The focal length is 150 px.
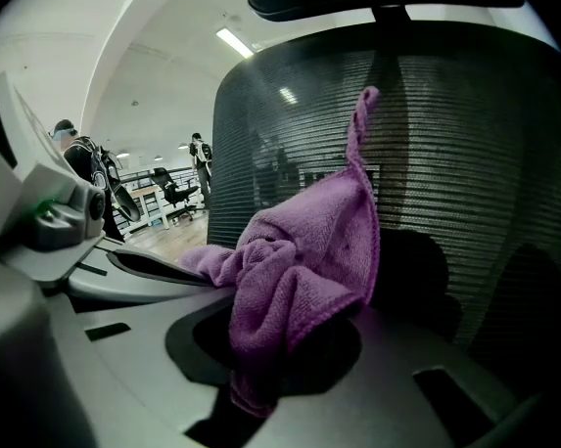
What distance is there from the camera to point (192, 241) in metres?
1.736

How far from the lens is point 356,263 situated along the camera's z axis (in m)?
0.095

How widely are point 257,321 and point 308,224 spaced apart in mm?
68

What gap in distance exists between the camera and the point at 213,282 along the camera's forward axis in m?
0.109

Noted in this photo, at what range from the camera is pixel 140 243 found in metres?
1.741

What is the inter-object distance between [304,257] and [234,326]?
6.1 centimetres

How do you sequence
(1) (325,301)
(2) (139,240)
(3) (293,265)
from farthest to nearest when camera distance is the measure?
(2) (139,240), (3) (293,265), (1) (325,301)

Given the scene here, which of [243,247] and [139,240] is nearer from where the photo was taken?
[243,247]

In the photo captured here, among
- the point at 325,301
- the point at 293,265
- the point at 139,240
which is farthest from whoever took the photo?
the point at 139,240

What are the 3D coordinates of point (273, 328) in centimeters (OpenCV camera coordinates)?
(-0.3, 5.6, 7.0)

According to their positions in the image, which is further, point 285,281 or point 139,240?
point 139,240

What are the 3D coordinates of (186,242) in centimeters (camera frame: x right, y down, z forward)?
(-123.8, 25.6, 172.3)

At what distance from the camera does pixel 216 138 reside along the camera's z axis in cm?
15.4

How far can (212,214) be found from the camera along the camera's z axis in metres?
0.153

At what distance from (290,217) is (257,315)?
0.214ft

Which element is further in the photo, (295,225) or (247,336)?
(295,225)

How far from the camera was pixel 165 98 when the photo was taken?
7.433 ft

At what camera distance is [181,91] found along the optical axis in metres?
2.342

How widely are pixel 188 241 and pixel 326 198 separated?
2.087m

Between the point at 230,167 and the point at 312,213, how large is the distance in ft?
0.332

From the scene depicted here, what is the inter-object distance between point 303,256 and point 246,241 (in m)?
0.044

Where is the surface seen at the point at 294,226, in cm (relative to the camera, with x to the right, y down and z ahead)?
(0.9, 0.2, 10.0)

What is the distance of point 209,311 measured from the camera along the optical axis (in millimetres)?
66
